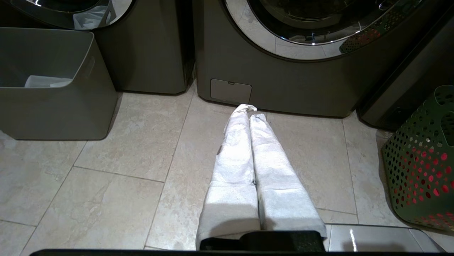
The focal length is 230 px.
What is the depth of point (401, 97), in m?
0.844
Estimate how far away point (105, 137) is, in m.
0.902
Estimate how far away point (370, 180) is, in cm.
86.1
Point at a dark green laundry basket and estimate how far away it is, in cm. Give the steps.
Pixel: (418, 151)
Opposite edges: (417, 108), (417, 224)
Size in pixels = 224 - 108 = 116 px
Actual size ≈ 37.3 cm
Distance from the camera = focal length * actual size / size in pixels = 230 * 37.3 / 116 = 74.0 cm
